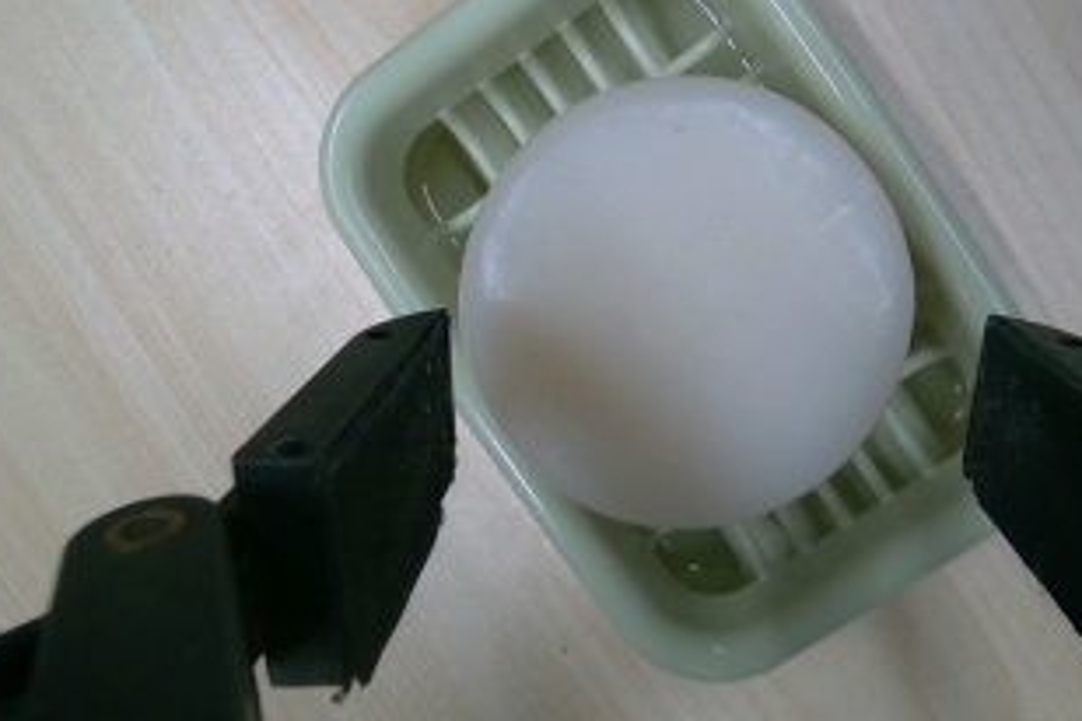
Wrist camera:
The width of the white ball at (684, 306) is 6.1 cm.
The camera depth at the white ball at (684, 306) is 10.1 cm.
